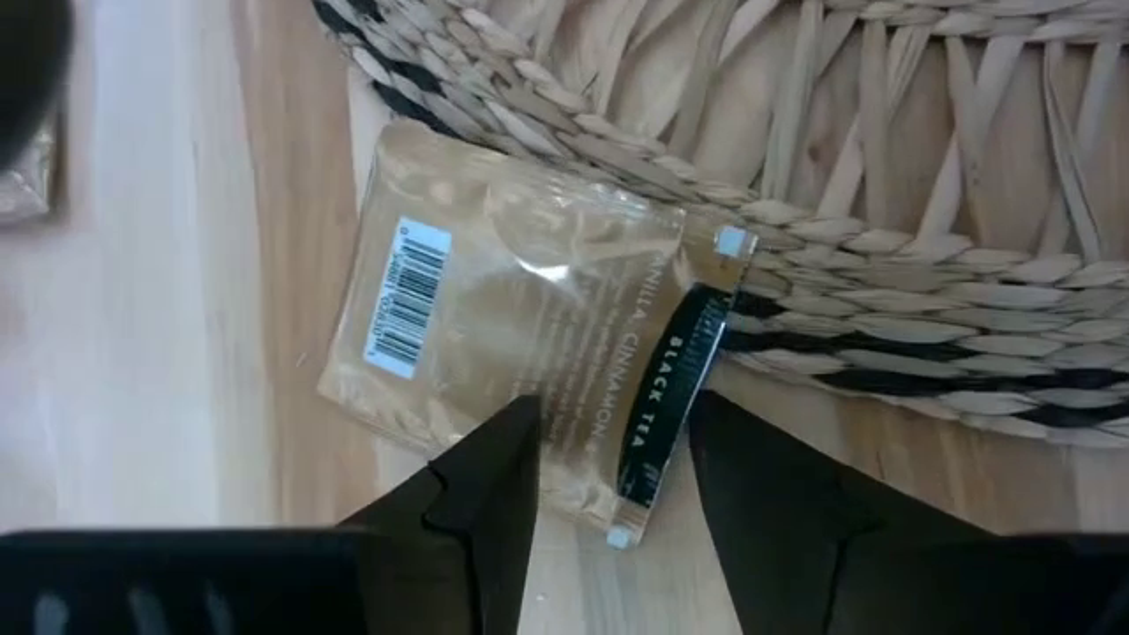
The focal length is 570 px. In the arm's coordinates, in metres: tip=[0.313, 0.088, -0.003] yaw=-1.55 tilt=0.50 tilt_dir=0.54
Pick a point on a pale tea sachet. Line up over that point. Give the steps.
Pale tea sachet: pixel (528, 336)
Spot straight below the gripper: (620, 422)
Gap right in the image ~ -0.016 m
Gap up in the image ~ 0.016 m
Image right, in the arm's axes = (cos(yaw), sin(yaw)) = (cos(-1.55), sin(-1.55)) = (0.021, -1.000)
Image up, in the arm's axes = (-sin(yaw), cos(yaw)) = (1.000, 0.021)
Move = gap right * image right + gap up * image up = -0.016 * (0.021, -1.000) + 0.016 * (1.000, 0.021) = (0.016, 0.016) m
Target = tip + move = (0.313, 0.088) + (0.016, 0.016) = (0.329, 0.104) m
Length of the move = sqrt(0.016**2 + 0.016**2) = 0.023 m
Lined up before the move (within 0.02 m)? 0.023 >= 0.02, so no
